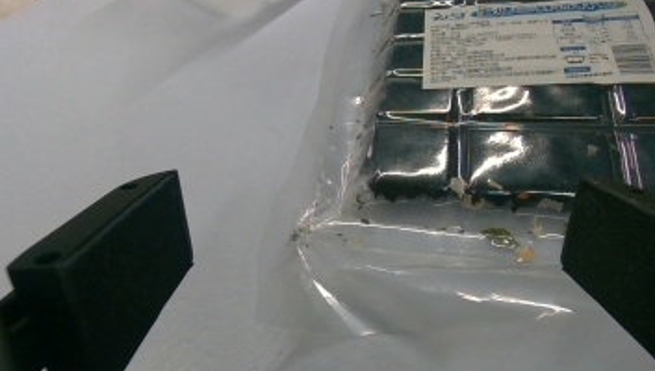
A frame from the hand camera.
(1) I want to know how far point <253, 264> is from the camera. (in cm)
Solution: 15.9 centimeters
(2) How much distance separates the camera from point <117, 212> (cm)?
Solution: 7.4 centimeters
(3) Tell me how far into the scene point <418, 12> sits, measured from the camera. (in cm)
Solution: 19.9 centimeters
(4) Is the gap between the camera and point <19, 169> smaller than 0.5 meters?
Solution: Yes
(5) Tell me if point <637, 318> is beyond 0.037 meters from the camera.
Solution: Yes
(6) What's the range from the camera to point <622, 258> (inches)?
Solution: 2.9 inches
